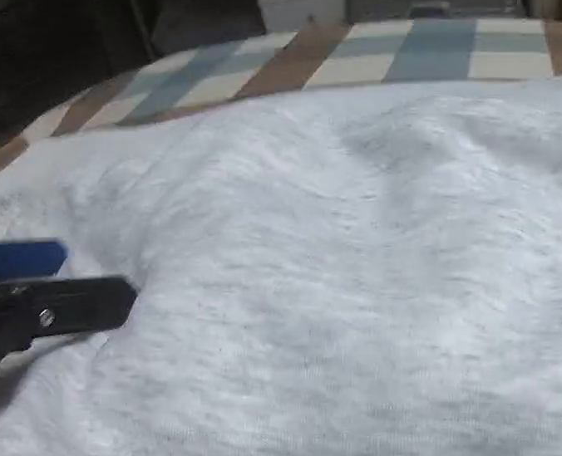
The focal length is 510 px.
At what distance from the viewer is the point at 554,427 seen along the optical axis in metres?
0.098

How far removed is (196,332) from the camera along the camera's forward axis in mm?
148

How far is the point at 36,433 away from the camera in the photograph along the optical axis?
0.469ft

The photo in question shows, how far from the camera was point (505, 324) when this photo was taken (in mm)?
122

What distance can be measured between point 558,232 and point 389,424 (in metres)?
0.084

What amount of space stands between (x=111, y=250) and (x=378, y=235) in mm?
113

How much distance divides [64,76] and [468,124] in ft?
6.960

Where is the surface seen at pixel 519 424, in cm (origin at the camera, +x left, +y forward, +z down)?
(-5.4, 10.1, 4.4)

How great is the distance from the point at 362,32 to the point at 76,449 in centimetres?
42.3

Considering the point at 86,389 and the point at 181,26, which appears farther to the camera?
the point at 181,26

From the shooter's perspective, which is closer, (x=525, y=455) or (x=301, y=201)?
(x=525, y=455)

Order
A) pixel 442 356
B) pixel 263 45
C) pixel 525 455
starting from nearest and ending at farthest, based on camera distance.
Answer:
pixel 525 455 → pixel 442 356 → pixel 263 45

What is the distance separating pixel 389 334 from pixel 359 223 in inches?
1.92

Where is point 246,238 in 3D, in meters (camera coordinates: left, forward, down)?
(0.011, 0.169, 0.003)

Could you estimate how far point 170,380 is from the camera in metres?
0.139

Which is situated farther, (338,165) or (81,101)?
(81,101)

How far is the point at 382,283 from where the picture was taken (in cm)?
14.4

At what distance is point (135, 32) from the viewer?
1.836 meters

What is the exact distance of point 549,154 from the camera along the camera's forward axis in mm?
169

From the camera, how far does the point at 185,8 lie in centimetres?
180.2

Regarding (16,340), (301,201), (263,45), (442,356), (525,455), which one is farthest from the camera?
(263,45)

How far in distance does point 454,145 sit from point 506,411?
0.337 ft

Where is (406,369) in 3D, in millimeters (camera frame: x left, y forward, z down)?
(-30, 120, 35)
